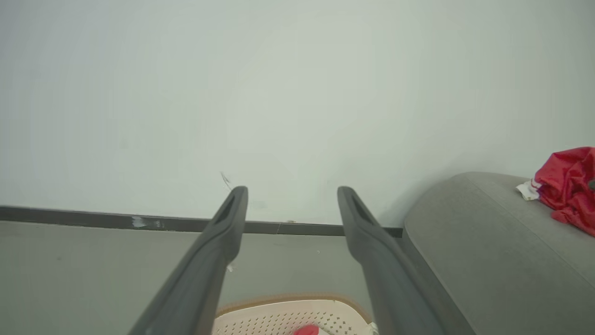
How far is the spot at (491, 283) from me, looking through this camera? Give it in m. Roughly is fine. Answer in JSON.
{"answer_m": 0.42}
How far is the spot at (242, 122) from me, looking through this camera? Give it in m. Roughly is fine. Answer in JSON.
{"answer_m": 0.45}
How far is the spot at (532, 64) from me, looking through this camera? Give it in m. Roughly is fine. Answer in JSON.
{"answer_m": 0.48}
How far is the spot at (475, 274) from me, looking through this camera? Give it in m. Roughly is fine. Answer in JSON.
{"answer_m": 0.45}
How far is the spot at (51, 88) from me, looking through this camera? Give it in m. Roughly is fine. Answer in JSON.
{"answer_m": 0.36}
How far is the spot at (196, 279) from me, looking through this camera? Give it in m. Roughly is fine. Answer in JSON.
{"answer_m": 0.06}
